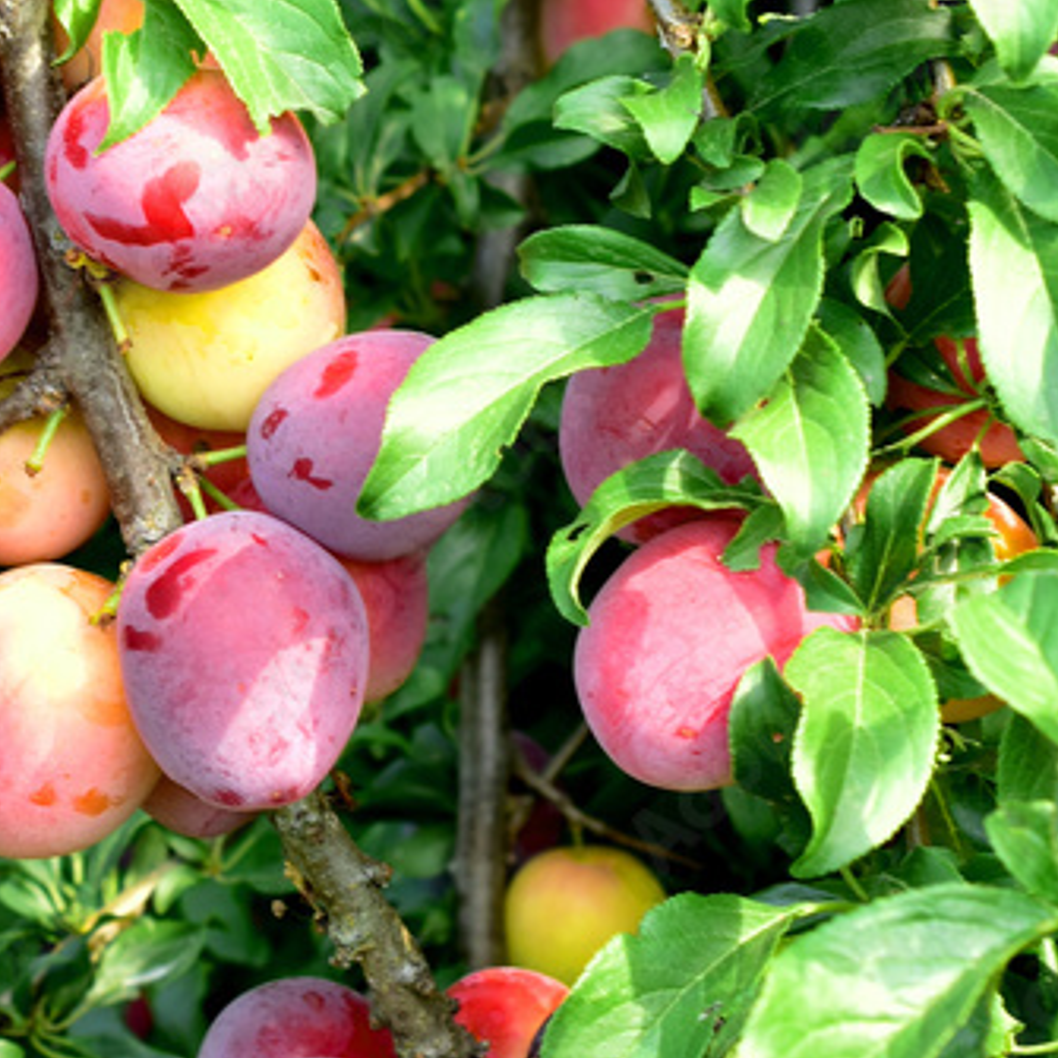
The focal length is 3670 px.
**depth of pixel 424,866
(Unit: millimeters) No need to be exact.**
687

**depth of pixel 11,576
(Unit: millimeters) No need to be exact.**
555

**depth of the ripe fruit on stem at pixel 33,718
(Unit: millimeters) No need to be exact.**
541

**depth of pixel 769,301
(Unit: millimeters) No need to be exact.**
466

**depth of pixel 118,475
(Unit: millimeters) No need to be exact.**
553

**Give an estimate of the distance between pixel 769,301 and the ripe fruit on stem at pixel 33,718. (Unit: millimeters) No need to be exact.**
132

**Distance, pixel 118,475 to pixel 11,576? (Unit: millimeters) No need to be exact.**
22

